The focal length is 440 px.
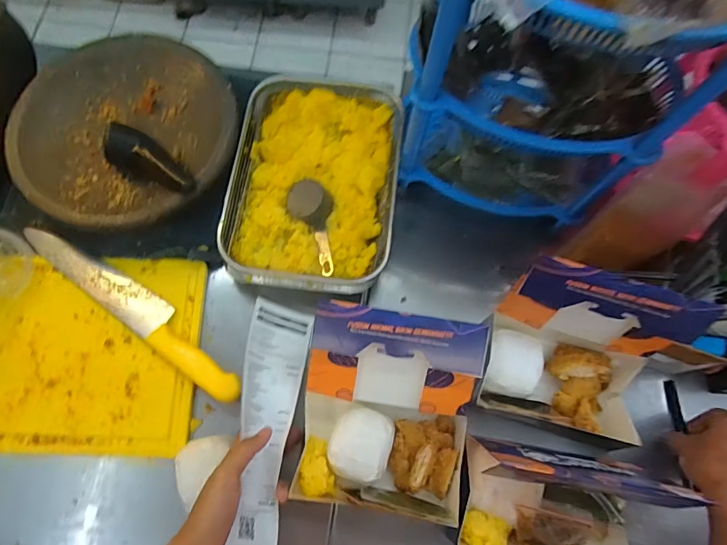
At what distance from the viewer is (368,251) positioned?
1.874 feet

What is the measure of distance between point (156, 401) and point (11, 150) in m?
0.36

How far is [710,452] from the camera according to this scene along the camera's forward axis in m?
0.44

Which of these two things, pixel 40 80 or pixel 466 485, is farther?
pixel 40 80

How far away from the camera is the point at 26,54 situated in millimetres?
604

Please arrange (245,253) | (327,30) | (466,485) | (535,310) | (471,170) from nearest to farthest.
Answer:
(466,485)
(535,310)
(245,253)
(471,170)
(327,30)

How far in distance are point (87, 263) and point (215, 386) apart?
0.24m

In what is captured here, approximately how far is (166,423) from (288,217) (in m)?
0.29

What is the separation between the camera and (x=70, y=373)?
0.51 m

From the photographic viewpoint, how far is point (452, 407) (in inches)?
18.72

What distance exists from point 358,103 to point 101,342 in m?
0.46

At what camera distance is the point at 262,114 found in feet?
2.02

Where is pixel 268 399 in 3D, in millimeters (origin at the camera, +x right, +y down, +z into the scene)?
(-109, 145, 486)

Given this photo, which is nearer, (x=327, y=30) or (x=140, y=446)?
(x=140, y=446)

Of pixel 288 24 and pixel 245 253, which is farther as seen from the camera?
pixel 288 24

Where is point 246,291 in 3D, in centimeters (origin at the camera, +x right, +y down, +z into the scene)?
(-15.8, 2.6, 58.1)

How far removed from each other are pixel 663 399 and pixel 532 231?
25.9 centimetres

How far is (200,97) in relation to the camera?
1.964 feet

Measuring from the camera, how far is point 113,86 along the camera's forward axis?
59.9 cm

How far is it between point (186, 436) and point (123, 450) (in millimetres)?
74

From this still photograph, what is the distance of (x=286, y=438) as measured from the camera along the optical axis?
0.47m

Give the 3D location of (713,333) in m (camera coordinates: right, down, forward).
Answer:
(0.376, 0.069, 0.506)

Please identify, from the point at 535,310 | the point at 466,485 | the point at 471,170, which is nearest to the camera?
the point at 466,485
